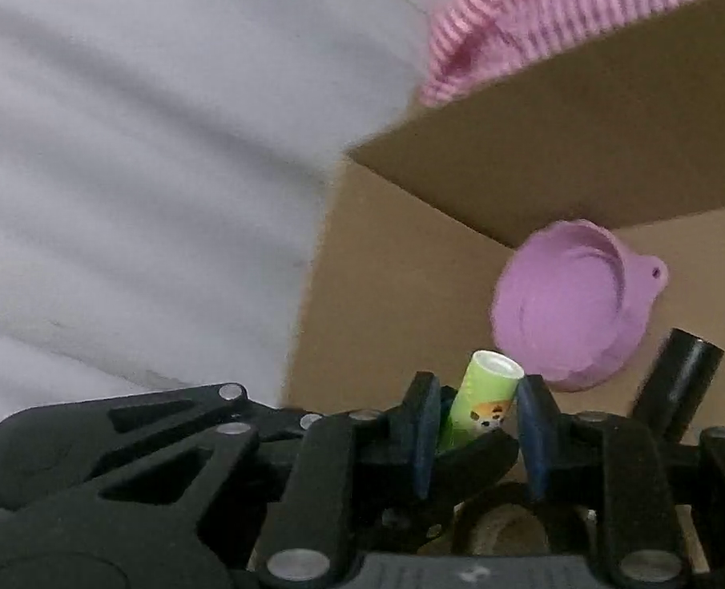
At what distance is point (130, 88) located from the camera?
3.612 feet

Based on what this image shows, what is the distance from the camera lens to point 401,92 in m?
1.418

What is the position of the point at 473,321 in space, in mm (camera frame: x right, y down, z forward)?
(54, 13, 288)

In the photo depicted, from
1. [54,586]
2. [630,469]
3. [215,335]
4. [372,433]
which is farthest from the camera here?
[215,335]

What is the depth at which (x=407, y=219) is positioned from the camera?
275 mm

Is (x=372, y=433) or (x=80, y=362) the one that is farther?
(x=80, y=362)

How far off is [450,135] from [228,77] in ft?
3.649

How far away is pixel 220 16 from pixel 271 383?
803mm

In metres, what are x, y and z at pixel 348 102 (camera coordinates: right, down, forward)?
(-0.043, -0.449, 1.358)

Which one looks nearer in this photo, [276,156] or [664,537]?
[664,537]

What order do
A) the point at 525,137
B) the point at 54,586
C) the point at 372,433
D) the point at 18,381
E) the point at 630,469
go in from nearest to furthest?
the point at 54,586, the point at 630,469, the point at 372,433, the point at 525,137, the point at 18,381

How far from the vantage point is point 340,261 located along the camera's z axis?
10.07 inches

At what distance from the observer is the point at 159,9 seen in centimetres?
110.8

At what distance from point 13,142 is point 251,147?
0.524m

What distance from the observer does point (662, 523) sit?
0.063 metres

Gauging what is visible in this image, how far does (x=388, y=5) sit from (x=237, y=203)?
638 millimetres

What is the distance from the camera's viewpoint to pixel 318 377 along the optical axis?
244 millimetres

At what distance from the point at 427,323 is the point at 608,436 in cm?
18.7

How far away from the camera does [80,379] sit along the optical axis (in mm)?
1040

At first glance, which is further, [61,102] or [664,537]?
[61,102]

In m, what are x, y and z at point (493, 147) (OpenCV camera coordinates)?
(0.053, -0.060, 0.234)

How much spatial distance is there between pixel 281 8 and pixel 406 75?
0.359m

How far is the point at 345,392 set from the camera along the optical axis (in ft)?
0.818
